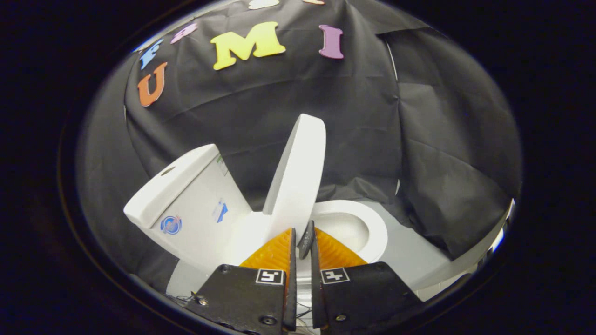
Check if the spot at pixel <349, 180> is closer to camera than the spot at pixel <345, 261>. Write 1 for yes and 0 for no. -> 0
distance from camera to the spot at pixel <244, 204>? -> 53.3 cm.
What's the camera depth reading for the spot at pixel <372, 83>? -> 60.8 cm.
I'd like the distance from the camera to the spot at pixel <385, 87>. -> 59.4 cm.
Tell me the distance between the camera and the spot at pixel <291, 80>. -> 61.8 cm.
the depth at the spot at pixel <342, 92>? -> 67.9 cm.
